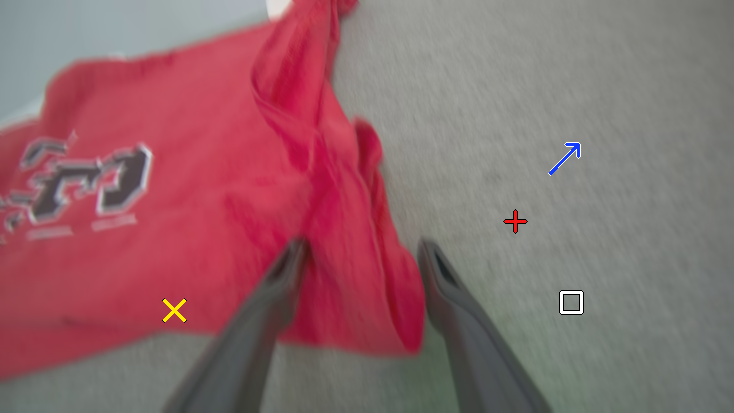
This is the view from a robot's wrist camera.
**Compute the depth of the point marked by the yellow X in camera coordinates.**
The depth is 11.1 centimetres.

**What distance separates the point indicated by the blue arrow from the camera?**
It's about 11.2 centimetres away.

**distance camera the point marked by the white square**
About 8.9 centimetres from the camera.

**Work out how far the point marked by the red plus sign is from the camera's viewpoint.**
Around 10.3 centimetres.

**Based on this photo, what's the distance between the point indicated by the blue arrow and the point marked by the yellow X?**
Looks like 17.6 centimetres.

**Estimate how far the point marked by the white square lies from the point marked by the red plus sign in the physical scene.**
Around 3.1 centimetres, point to point.

